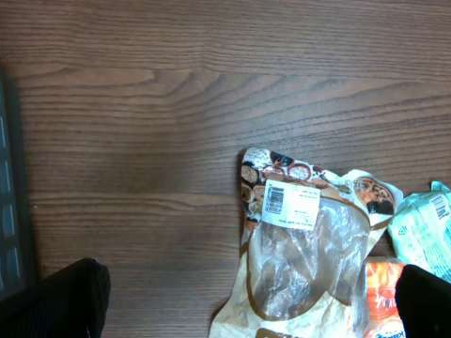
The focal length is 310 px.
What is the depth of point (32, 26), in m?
0.288
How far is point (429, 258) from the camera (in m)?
0.313
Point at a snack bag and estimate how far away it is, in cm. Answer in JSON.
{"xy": [312, 209], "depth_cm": 27.0}
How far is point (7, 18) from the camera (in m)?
0.285
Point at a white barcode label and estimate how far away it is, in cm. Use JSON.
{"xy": [291, 200], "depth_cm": 27.0}
